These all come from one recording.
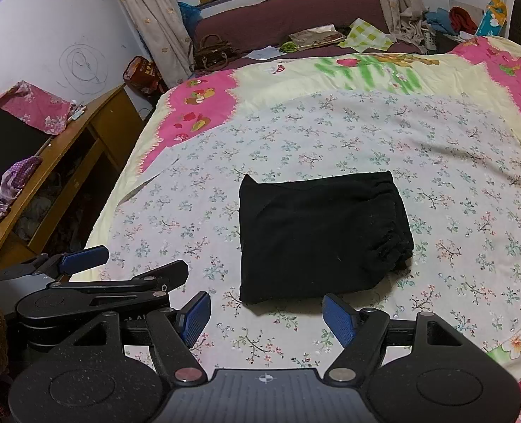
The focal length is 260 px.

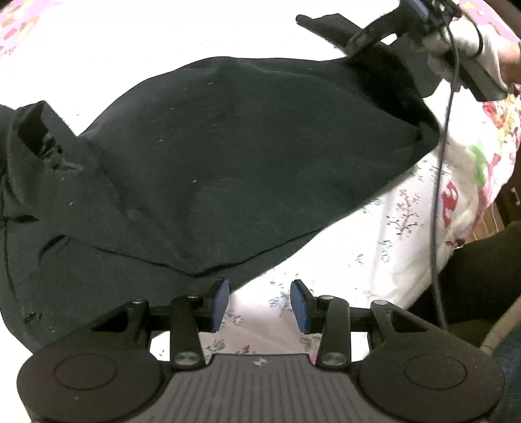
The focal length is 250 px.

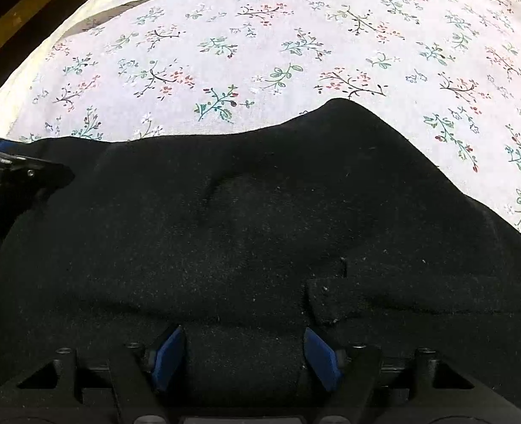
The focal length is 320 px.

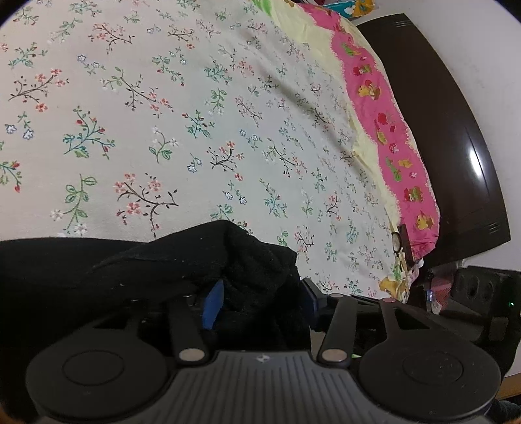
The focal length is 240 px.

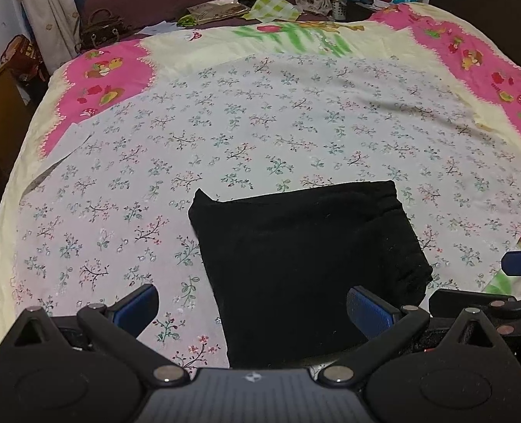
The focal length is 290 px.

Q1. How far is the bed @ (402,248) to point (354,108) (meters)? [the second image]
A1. It's about 0.164 meters.

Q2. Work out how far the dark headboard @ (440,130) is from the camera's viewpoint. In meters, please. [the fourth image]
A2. That's 0.971 meters.

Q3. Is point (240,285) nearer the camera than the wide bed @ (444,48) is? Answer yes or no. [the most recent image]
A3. Yes

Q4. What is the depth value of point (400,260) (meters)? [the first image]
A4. About 0.329 meters from the camera.

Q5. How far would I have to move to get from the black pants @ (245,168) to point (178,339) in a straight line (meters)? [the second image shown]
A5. Approximately 0.175 meters.

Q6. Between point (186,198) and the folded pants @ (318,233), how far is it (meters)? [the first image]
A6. About 0.356 meters apart.

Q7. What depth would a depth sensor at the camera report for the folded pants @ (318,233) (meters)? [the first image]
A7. That's 0.396 meters.

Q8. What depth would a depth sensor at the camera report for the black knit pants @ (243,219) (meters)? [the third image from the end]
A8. It's roughly 0.142 meters from the lens.

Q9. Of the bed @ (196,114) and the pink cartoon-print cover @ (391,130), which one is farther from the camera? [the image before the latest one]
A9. The farther one is the pink cartoon-print cover.

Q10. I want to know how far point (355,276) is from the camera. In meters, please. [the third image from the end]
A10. I'd estimate 0.130 meters.

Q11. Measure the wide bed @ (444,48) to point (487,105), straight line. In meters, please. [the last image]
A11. That's roughly 0.384 meters.

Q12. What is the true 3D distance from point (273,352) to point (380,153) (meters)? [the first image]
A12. Approximately 0.479 meters.

